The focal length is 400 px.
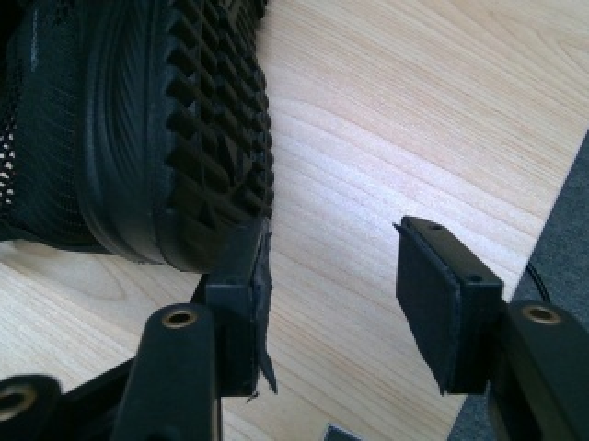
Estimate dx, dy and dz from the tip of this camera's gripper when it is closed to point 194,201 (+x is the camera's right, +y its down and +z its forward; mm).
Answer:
(-40, -14, 5)

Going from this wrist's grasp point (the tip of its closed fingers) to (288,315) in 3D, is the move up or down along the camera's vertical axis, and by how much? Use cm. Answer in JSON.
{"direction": "down", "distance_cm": 3.2}

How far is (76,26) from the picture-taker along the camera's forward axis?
0.409 ft

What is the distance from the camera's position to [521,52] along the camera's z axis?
0.698ft

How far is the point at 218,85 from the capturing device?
0.14 m

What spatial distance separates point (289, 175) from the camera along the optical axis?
0.627ft

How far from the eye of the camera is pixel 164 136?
0.345ft

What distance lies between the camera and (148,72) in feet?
0.35

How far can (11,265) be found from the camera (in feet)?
0.59

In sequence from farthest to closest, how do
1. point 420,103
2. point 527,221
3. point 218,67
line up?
point 420,103
point 527,221
point 218,67

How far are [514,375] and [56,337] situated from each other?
0.569ft

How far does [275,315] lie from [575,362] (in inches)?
4.94

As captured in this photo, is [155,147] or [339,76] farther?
[339,76]

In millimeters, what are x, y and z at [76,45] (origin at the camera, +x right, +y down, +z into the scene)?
(-68, -55, 125)

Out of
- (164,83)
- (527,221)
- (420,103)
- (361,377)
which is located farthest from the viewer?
(420,103)

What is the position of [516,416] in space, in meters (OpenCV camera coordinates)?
(0.036, 0.032, 0.064)

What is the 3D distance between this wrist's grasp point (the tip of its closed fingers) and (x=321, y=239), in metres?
0.07

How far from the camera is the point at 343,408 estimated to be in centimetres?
15.8

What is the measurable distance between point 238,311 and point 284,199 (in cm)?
11.7

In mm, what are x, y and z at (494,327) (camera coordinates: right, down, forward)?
(37, 20, 72)

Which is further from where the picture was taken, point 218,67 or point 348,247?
point 348,247

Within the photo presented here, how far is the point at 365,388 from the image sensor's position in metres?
0.16

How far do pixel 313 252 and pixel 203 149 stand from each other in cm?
7.6

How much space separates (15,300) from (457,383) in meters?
0.18

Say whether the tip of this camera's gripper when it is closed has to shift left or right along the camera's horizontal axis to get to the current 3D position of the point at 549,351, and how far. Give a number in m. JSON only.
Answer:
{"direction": "right", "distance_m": 0.027}

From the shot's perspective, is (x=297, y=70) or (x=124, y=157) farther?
(x=297, y=70)

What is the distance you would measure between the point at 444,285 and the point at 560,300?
91.5cm
